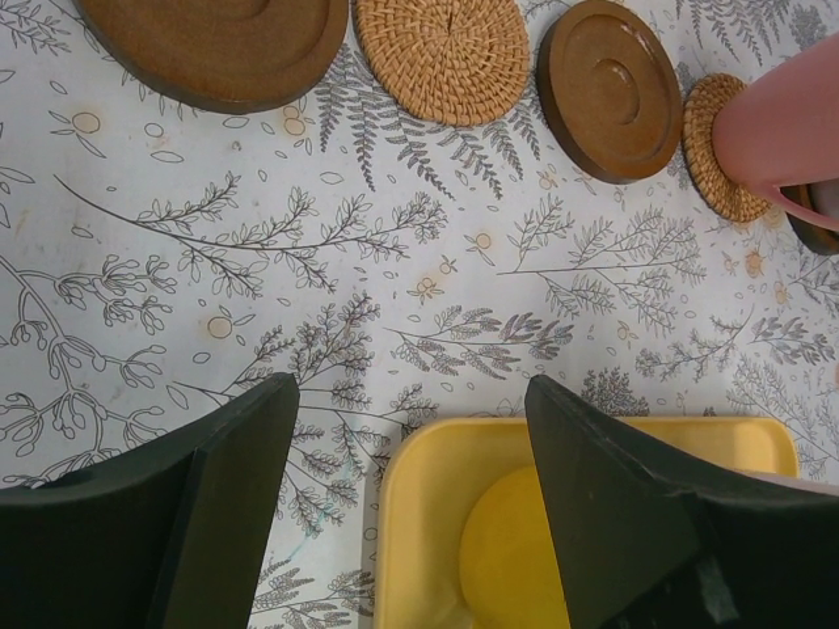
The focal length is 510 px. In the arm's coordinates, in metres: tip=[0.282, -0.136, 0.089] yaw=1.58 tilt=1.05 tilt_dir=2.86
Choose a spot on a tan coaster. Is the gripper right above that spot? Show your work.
Tan coaster: at (700, 135)
Going straight down, the gripper lands at: (328, 382)
Error right in the picture ≈ 0.250 m
Error up in the picture ≈ 0.165 m
Picture right, in the arm's axes = (cos(yaw), sin(yaw)) = (cos(1.58), sin(1.58)) = (-0.009, 1.000)
Picture up, in the arm's axes = (-sin(yaw), cos(yaw)) = (-1.000, -0.009)
Move = error right × picture right + error up × picture up = 0.250 × (-0.009, 1.000) + 0.165 × (-1.000, -0.009) = (-0.167, 0.249) m
Target = tip + move = (0.282, -0.136) + (-0.167, 0.249) = (0.115, 0.113) m
Length of the move = √((-0.167)² + 0.249²) = 0.300 m
Lined up (within 0.02 m)? 0.300 ≥ 0.02, so no
